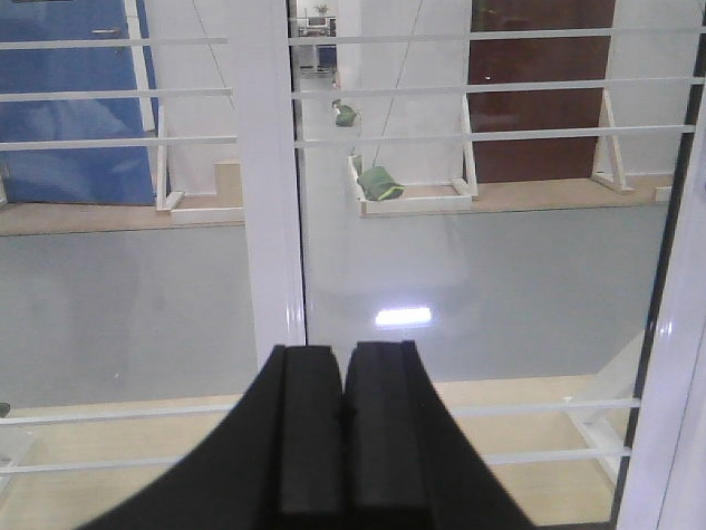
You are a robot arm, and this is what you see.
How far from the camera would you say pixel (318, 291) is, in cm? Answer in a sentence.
Along the camera's viewing axis, pixel (318, 291) is 83 cm out.

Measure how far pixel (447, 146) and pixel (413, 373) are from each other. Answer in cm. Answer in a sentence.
The distance from pixel (447, 146) to pixel (413, 373) is 70 cm.

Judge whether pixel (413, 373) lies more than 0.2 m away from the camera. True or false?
False.

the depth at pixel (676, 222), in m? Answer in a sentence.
Along the camera's viewing axis, pixel (676, 222) is 0.83 m out.

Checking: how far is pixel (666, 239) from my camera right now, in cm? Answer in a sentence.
Pixel (666, 239) lies at roughly 85 cm from the camera.

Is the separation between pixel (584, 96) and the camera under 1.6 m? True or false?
True.

